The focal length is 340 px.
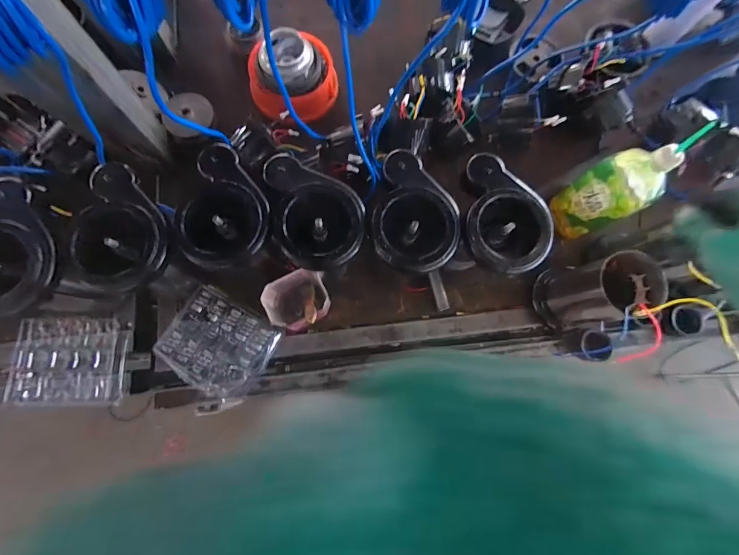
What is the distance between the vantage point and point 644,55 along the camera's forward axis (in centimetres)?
65.2

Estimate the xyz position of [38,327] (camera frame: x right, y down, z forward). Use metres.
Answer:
(-0.529, 0.081, 0.537)

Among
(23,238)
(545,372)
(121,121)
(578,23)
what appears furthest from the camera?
(578,23)

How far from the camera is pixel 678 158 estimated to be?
0.439 m

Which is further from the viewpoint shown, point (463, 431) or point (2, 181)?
point (463, 431)

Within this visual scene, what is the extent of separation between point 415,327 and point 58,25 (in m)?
0.606

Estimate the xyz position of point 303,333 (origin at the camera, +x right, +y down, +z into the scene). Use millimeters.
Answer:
(-114, 96, 579)

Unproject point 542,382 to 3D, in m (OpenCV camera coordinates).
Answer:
(0.295, 0.180, 0.572)

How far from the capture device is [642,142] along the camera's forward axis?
2.073 ft

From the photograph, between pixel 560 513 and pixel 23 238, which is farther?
pixel 560 513

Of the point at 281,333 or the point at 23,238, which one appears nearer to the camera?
the point at 23,238

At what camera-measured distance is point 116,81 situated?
467 mm

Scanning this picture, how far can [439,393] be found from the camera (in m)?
0.590

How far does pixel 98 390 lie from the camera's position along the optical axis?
538 mm

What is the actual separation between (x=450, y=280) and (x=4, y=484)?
33.75 inches

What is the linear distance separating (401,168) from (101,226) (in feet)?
1.283

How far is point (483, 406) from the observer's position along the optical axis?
578 millimetres

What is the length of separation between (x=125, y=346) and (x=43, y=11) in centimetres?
44.6

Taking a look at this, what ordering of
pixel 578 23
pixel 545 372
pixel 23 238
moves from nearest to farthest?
pixel 23 238
pixel 545 372
pixel 578 23

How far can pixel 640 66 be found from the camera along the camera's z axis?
0.654 m

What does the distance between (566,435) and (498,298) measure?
243 mm

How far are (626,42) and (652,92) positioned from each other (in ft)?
0.409

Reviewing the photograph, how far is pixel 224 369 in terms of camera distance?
0.548 metres
